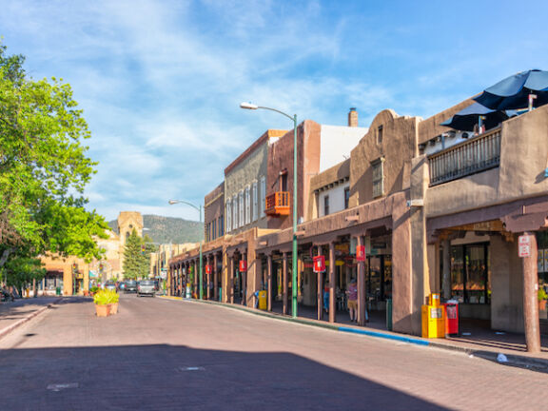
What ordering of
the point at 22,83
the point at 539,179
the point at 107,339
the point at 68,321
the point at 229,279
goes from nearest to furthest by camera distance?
the point at 539,179
the point at 107,339
the point at 68,321
the point at 22,83
the point at 229,279

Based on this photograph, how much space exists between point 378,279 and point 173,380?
24.8 meters

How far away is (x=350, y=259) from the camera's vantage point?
3344 cm

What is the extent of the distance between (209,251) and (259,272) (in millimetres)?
14291

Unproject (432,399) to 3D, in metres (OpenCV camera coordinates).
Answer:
(2.27, 2.77, 8.99)

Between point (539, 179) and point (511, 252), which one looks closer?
point (539, 179)

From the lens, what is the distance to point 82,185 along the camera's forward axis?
38608mm

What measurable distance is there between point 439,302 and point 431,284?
23.7 inches

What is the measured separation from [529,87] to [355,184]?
13.4 metres

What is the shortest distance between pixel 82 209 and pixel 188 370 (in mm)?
29649

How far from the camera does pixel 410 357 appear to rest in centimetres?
1426

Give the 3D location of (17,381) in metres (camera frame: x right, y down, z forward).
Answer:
(-4.34, 2.97, 10.62)

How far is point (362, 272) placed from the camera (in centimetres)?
2318

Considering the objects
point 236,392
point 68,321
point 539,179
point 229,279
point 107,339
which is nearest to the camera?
point 236,392

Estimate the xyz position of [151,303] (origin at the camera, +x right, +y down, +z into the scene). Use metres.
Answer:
(-8.68, 6.93, 44.58)

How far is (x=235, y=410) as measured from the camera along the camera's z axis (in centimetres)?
801

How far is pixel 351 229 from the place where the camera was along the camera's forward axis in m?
23.7

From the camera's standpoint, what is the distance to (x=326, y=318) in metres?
27.8

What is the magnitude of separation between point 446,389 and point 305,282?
3208 centimetres

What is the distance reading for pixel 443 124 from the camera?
20.3m

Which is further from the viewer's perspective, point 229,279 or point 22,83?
point 229,279

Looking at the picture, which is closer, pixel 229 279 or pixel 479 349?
pixel 479 349

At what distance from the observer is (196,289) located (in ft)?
201
